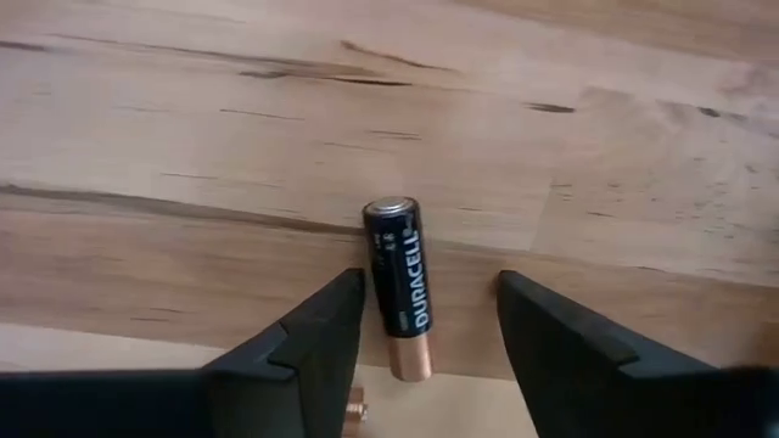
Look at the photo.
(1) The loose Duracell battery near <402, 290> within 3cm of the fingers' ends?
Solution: Yes.
